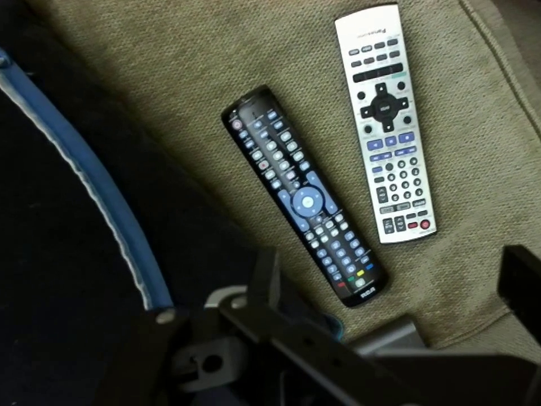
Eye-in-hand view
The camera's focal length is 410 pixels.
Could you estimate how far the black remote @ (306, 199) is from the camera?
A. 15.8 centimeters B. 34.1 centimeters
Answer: B
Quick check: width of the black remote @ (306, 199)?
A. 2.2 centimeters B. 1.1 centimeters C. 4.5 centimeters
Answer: C
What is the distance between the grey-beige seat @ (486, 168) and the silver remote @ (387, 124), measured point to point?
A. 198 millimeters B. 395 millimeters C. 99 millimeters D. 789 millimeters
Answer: C
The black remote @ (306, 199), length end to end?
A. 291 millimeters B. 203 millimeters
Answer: B
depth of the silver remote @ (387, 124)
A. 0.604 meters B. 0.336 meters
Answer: B
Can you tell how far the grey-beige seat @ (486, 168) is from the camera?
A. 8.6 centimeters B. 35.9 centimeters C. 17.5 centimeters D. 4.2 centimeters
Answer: B
